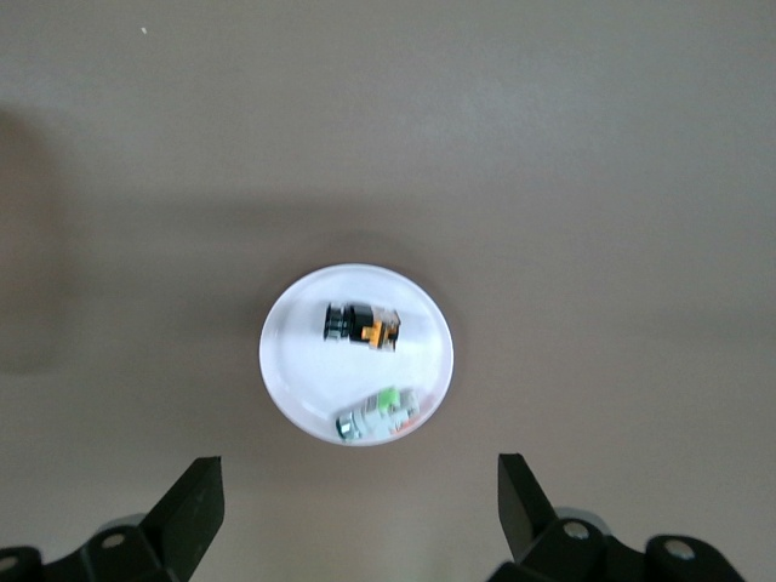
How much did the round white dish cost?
The photo can't tell us what it cost.
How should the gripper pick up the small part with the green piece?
Gently, by its sides.
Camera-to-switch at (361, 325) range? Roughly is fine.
414 millimeters
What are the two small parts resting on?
They are both on the round white plate.
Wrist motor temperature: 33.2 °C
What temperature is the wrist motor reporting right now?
33.2 °C
